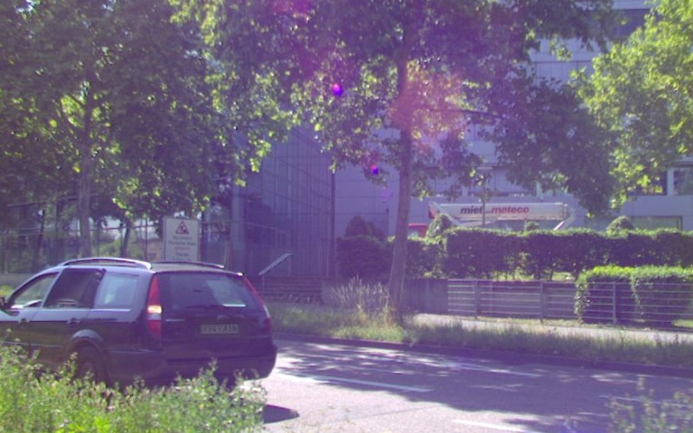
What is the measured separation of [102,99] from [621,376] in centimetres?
2128

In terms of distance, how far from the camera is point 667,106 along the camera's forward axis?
36426mm

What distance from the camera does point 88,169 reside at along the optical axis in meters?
30.1

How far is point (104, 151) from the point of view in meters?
29.5

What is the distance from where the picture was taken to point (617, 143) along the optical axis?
16733 mm

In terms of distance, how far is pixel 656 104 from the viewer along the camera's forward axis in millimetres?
36507

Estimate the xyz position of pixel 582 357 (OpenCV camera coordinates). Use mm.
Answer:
(3991, 2324, 13654)

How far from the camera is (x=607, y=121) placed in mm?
17910

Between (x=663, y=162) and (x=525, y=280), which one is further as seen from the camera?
(x=663, y=162)

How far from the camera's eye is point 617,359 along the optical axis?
13269 millimetres

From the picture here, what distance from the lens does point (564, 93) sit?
58.9 feet

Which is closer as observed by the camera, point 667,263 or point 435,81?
point 435,81

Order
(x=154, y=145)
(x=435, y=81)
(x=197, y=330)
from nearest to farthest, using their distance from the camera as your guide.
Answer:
(x=197, y=330), (x=435, y=81), (x=154, y=145)

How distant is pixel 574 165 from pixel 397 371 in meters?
6.58

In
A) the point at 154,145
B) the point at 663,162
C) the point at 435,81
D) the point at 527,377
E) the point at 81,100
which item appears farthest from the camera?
the point at 663,162

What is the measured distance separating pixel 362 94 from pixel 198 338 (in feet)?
50.9

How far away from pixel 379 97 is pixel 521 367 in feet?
35.8

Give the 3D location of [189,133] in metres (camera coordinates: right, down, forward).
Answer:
(-4.94, -2.56, 26.99)

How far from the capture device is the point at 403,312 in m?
19.1

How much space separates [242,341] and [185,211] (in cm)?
2029

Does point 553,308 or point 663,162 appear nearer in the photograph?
point 553,308

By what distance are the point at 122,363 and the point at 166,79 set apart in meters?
19.1

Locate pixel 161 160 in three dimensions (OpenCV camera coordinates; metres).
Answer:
(-5.53, -1.62, 25.59)
